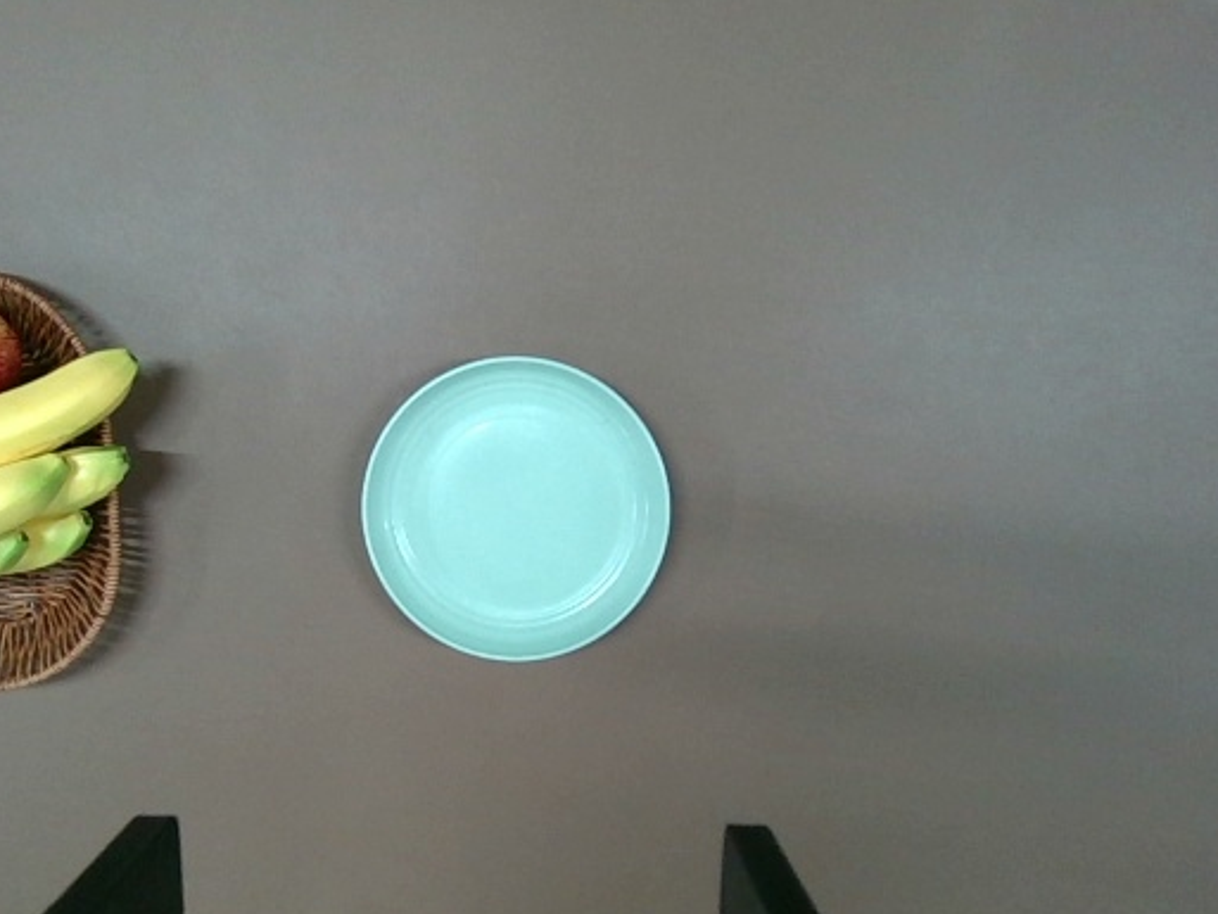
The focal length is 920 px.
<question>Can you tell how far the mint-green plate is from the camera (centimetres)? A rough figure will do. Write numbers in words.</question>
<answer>sixty-one centimetres</answer>
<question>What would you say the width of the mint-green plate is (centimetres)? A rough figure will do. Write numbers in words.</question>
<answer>twenty centimetres</answer>
